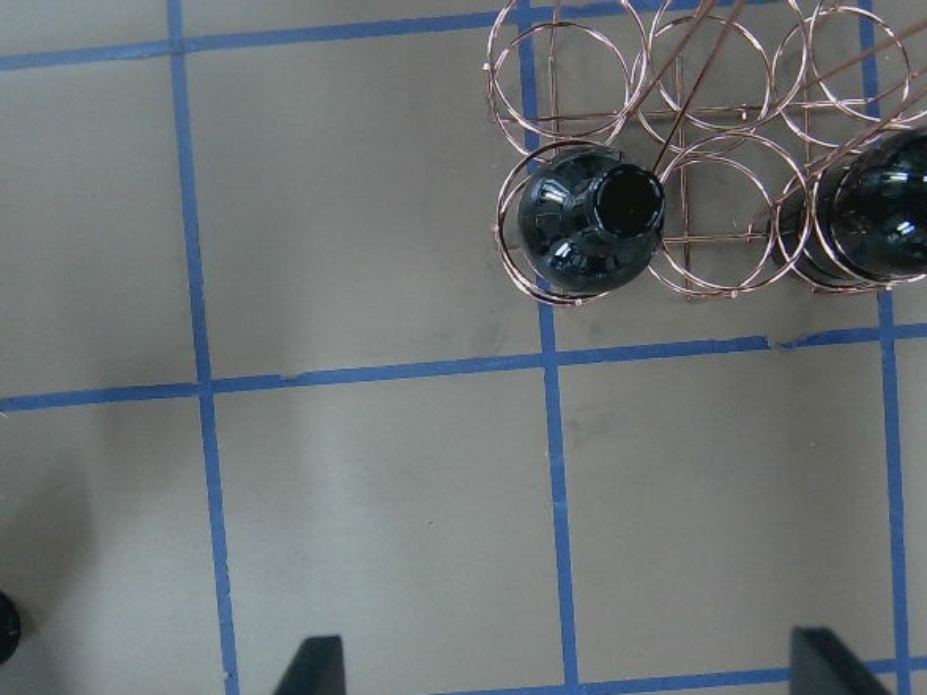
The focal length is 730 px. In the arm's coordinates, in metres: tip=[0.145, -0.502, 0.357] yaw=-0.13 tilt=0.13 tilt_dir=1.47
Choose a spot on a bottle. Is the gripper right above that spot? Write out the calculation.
Bottle: at (590, 205)
Spot straight below the gripper: (529, 468)
Error right in the picture ≈ 0.020 m
Error up in the picture ≈ 0.121 m
Picture right, in the arm's axes = (cos(yaw), sin(yaw)) = (cos(-0.13), sin(-0.13)) = (0.992, -0.130)
Picture up, in the arm's axes = (-sin(yaw), cos(yaw)) = (0.130, 0.992)
Move = error right × picture right + error up × picture up = 0.020 × (0.992, -0.130) + 0.121 × (0.130, 0.992) = (0.036, 0.117) m
New position = tip + move = (0.145, -0.502) + (0.036, 0.117) = (0.181, -0.385) m
Length of the move = √(0.036² + 0.117²) = 0.122 m
Lined up (within 0.02 m)? 0.122 ≥ 0.02, so no
